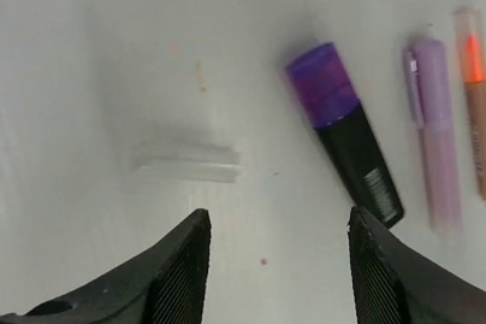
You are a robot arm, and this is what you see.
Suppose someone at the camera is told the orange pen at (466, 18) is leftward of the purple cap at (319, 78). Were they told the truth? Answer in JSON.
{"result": "no"}
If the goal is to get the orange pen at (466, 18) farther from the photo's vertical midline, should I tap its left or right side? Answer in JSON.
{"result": "left"}
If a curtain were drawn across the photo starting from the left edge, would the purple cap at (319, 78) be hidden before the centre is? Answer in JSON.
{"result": "no"}
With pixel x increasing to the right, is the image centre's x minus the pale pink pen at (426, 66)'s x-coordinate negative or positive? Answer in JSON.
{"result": "negative"}
